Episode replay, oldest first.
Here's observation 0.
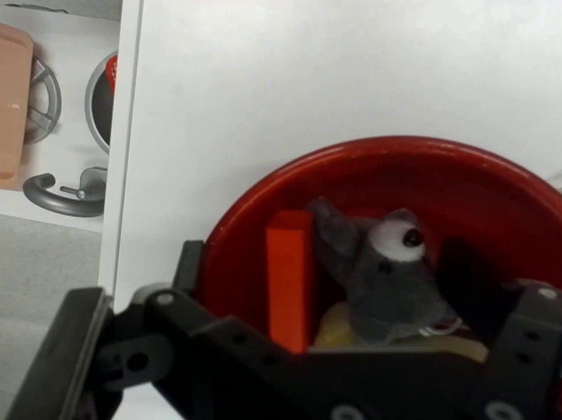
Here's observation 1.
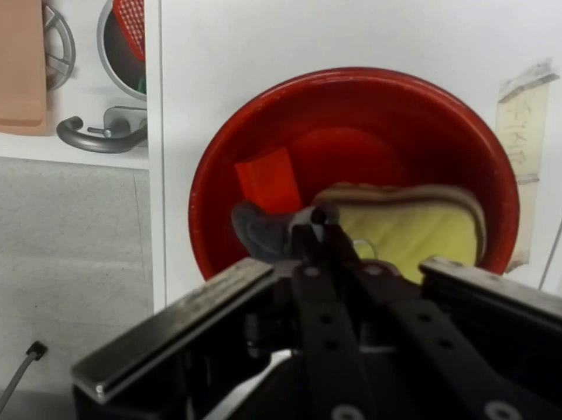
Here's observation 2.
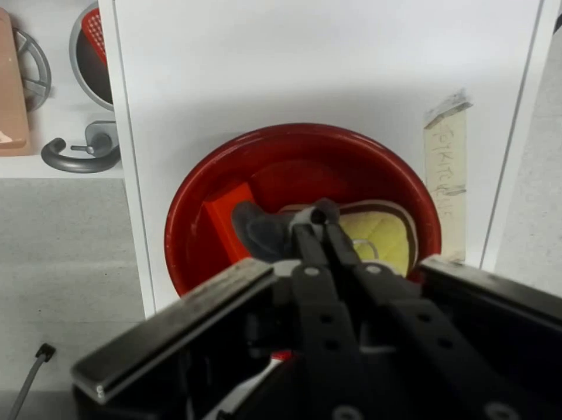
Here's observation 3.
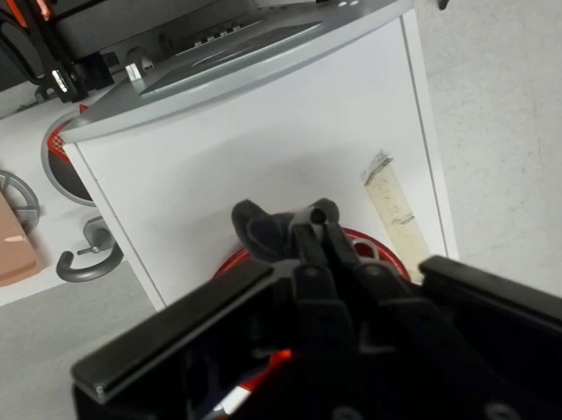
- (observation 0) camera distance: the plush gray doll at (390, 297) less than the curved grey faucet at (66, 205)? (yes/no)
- Yes.
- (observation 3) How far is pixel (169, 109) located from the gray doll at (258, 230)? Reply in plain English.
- Close to 11.0 centimeters.
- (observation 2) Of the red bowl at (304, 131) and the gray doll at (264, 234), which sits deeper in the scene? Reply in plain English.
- The more distant is the red bowl.
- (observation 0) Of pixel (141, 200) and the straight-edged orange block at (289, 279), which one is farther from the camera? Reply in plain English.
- Pixel (141, 200) is the more distant one.
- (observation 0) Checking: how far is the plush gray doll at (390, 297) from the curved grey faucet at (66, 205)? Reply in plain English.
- 40.6 centimeters or so.
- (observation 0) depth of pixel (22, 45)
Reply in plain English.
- It's 55.2 centimeters away.
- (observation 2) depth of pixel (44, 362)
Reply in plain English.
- Pixel (44, 362) sits about 141.3 centimeters away.
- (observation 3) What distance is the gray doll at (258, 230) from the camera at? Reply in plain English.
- It's 18.4 centimeters away.
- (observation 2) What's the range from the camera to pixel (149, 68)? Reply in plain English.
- Somewhere near 26.3 centimeters.
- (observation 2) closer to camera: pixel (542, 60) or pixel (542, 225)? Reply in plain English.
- Pixel (542, 60) is the nearer one.
